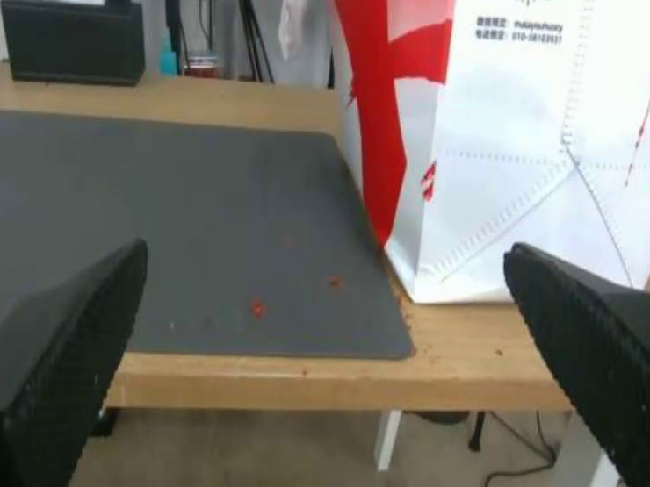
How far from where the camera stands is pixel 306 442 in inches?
50.31

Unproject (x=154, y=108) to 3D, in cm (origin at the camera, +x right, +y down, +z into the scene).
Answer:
(-26.7, -15.8, 64.1)

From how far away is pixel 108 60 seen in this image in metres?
0.703

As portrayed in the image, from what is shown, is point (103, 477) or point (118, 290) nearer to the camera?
point (118, 290)

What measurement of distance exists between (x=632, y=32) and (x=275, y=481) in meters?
1.114

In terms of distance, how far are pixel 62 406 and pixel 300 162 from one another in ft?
1.569

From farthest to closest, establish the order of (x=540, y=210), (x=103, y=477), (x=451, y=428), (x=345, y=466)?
(x=451, y=428)
(x=345, y=466)
(x=103, y=477)
(x=540, y=210)

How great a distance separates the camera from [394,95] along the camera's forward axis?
1.046ft

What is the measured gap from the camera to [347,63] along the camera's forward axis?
36.8 cm

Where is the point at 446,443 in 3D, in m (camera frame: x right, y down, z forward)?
(0.384, 0.480, 1.375)

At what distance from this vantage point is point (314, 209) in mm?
443

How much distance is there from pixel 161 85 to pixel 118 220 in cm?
43.5

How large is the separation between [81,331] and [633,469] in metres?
0.112

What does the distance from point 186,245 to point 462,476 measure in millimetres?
1195

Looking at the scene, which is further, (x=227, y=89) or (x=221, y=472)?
(x=221, y=472)

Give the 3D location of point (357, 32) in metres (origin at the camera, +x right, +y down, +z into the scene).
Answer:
(0.025, -0.126, 0.342)

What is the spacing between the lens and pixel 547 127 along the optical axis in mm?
305

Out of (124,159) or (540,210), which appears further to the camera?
(124,159)

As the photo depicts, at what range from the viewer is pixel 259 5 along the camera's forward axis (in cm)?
272.8

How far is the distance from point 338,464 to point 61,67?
3.371ft

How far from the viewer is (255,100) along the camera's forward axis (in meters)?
0.751

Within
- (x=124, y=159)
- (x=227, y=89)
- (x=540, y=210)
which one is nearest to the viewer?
(x=540, y=210)

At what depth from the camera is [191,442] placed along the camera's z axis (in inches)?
47.43
